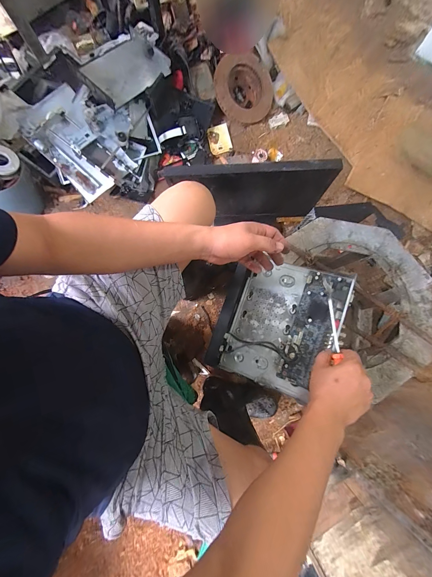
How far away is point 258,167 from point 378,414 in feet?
2.462

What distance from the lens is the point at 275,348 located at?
502mm

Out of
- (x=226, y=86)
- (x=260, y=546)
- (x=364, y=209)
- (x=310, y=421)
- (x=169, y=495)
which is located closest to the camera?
(x=260, y=546)

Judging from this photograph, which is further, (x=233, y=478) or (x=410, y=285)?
(x=410, y=285)

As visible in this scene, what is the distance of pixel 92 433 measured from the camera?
280 millimetres

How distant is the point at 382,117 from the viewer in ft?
3.263

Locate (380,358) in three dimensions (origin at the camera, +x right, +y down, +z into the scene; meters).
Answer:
(0.352, 0.149, 0.527)

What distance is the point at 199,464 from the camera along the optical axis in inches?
15.67

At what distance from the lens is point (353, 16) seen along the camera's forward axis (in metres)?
1.096

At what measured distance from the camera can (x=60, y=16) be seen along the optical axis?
1.060 metres

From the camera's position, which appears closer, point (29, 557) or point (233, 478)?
point (29, 557)

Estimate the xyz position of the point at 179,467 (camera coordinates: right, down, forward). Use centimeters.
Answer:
(-5.9, 28.7, 39.6)

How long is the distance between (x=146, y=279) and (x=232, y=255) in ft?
0.552

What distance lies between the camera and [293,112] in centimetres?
101.6

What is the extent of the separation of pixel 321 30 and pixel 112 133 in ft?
3.400

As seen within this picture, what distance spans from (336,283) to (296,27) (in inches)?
49.11

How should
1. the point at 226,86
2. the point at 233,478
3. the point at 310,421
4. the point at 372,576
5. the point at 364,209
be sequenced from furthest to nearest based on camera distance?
the point at 226,86 > the point at 364,209 > the point at 372,576 > the point at 233,478 > the point at 310,421

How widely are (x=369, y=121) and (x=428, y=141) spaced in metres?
0.236

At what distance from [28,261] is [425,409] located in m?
0.916

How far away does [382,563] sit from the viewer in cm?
48.4

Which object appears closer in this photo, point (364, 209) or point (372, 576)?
point (372, 576)

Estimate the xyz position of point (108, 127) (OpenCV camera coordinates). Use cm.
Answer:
(-36.4, -54.6, 83.6)

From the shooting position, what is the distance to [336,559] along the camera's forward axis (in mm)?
518
